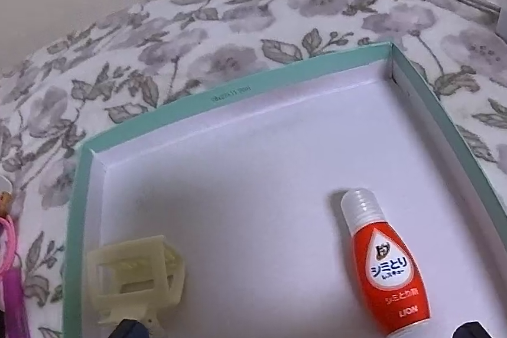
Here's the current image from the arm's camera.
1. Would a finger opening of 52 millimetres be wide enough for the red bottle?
yes
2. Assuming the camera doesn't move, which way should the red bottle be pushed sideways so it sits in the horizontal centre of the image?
left
